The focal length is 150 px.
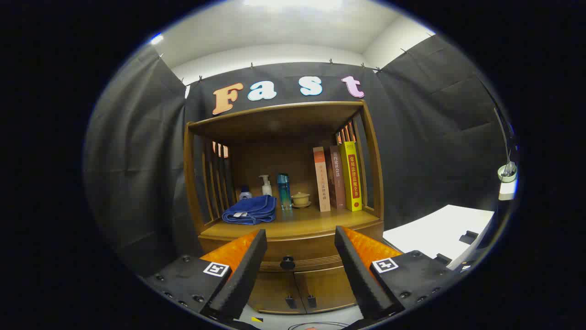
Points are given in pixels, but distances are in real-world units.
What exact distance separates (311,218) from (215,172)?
437 millimetres

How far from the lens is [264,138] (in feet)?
2.27

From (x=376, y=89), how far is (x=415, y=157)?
36.19 inches

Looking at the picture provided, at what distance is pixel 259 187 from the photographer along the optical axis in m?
0.74

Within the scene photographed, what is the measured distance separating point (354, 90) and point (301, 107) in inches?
47.85

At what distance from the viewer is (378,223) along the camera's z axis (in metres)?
0.36

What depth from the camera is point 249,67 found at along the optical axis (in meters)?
1.30

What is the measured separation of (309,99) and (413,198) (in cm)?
139.1

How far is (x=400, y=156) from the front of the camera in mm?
1084

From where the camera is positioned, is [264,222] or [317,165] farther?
[317,165]

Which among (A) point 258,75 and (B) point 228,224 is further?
(A) point 258,75

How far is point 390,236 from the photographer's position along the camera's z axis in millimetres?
443

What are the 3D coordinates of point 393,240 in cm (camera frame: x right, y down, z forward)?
(35.5, 29.3, 41.1)

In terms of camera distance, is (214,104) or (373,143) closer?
(373,143)

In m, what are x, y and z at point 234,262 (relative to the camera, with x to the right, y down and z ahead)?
(-0.041, 0.068, 0.074)

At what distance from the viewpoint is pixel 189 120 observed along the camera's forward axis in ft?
3.75

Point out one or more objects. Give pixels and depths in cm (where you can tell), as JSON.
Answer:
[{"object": "white table", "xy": [439, 231]}, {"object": "wooden cabinet", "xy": [284, 138], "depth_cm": 73.0}, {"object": "blue bottle", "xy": [284, 190], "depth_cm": 68.3}, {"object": "countertop", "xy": [316, 222], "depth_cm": 45.2}, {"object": "folded blue towel", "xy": [250, 210], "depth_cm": 50.0}, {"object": "dark round knob", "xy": [287, 263], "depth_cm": 31.6}]

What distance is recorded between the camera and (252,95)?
1.19 metres
